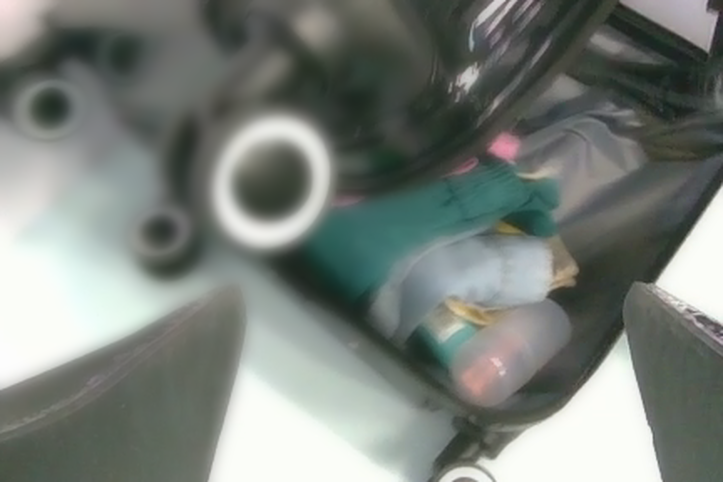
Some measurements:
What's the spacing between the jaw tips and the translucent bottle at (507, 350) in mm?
around 347 millimeters
